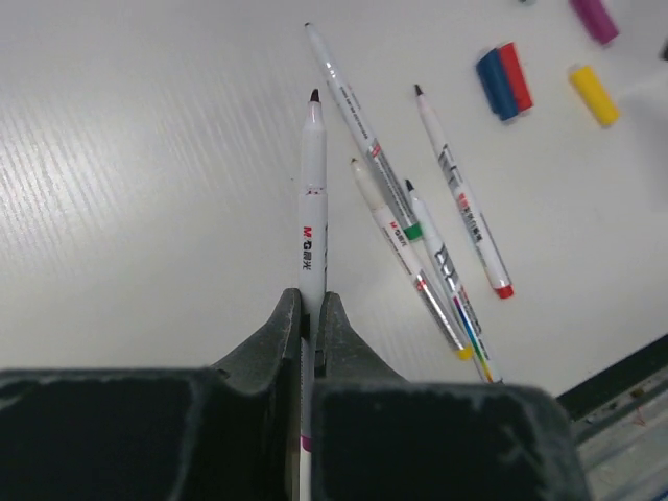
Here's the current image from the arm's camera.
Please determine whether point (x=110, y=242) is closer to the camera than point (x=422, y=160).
Yep.
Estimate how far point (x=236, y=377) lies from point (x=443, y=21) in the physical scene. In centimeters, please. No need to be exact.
Looks like 24 centimetres.
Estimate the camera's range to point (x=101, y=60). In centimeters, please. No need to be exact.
19 centimetres from the camera.
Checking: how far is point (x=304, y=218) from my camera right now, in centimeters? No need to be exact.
14 centimetres from the camera.
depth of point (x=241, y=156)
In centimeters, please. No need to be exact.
Around 21 centimetres.
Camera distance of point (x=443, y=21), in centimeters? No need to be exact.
Somewhere near 24 centimetres.
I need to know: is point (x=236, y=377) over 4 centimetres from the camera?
Yep.
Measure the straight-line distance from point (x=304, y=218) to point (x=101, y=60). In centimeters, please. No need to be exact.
Approximately 14 centimetres.
